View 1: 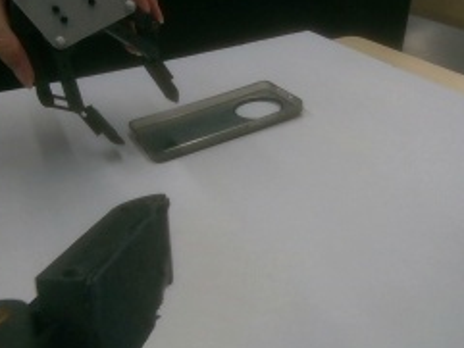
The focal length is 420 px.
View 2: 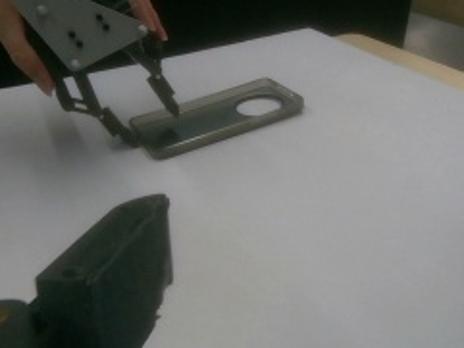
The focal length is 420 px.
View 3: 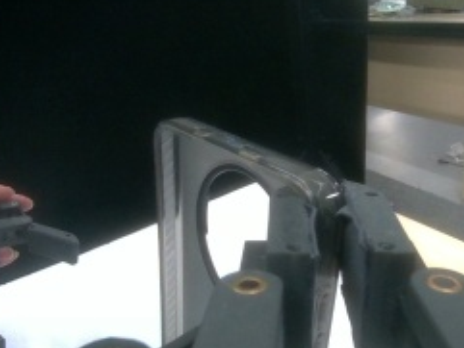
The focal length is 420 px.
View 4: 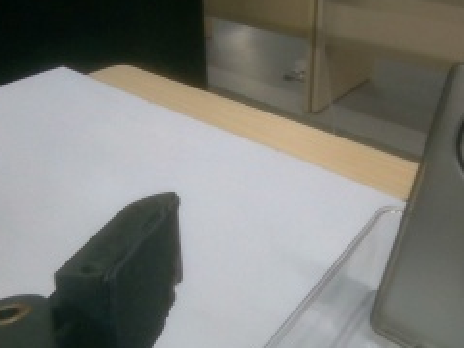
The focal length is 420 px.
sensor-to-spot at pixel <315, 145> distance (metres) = 0.48
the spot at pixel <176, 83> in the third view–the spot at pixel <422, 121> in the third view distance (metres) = 1.94
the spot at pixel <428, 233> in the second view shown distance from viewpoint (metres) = 0.27
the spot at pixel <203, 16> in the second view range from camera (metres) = 1.24
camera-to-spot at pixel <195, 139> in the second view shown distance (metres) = 0.39
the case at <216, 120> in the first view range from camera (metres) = 0.43
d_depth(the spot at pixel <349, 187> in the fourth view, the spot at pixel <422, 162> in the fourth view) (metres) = 0.16
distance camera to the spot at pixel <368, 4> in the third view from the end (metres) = 1.35
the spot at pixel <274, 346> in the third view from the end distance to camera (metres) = 0.21
